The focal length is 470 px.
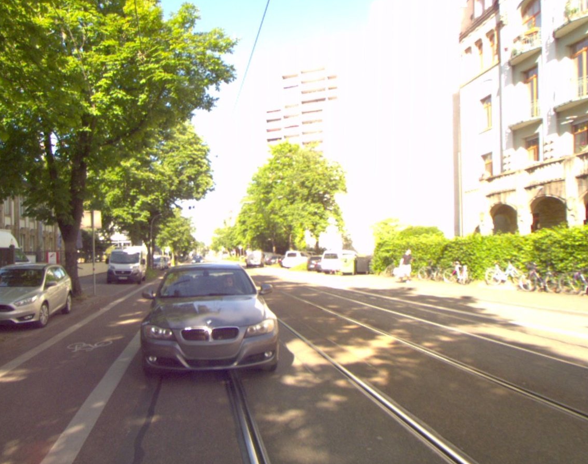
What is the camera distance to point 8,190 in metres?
14.3

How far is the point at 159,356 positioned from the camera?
5282 millimetres

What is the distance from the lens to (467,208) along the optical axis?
1315 inches

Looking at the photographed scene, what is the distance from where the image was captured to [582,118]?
79.3 ft

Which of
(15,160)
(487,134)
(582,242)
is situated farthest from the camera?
(487,134)

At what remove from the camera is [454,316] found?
500 inches

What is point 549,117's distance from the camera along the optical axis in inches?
1014

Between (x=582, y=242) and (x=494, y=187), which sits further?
(x=494, y=187)

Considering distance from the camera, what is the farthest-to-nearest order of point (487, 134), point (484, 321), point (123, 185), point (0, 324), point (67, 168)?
point (123, 185), point (487, 134), point (67, 168), point (484, 321), point (0, 324)

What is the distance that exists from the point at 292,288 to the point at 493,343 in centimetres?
1332

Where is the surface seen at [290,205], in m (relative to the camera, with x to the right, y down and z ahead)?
(-0.95, -2.59, 49.11)

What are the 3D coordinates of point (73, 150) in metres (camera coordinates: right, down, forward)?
(-7.34, -2.69, 14.68)

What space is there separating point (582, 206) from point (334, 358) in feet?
58.8

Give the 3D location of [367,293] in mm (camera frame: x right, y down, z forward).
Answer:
(2638, 2507, 19697)

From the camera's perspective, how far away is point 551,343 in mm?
9110

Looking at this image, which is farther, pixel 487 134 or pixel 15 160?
pixel 487 134

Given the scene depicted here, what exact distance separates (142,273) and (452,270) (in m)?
17.0

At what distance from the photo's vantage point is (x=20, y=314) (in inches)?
368

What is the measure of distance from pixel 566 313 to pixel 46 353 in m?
12.2

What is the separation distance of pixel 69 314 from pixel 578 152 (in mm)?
23181

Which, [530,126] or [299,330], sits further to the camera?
[530,126]

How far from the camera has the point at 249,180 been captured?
64.0 m

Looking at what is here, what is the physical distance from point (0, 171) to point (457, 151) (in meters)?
33.6
